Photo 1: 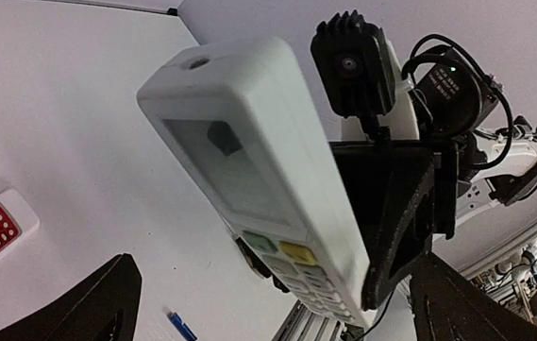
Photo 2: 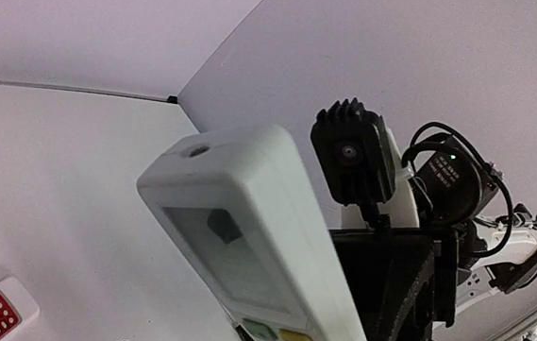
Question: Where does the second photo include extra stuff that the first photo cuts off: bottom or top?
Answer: Top.

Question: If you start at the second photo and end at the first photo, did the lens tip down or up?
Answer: Down.

